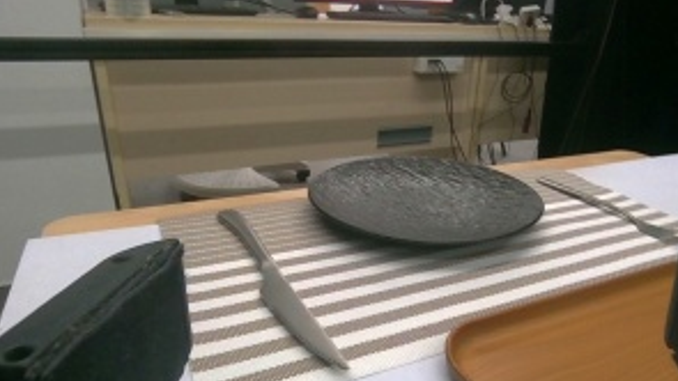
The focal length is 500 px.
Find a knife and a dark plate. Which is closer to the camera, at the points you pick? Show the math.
Knife: pixel (281, 299), depth ~ 31.1 cm
Dark plate: pixel (417, 200), depth ~ 46.7 cm
Depths: 31.1 < 46.7
Closer to the camera: knife
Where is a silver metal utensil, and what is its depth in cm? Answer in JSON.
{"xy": [663, 232], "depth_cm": 44.1}
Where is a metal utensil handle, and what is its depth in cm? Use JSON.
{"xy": [230, 219], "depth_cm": 41.8}
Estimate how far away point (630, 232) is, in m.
0.438
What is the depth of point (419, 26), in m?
1.521
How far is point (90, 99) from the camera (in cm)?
122.0
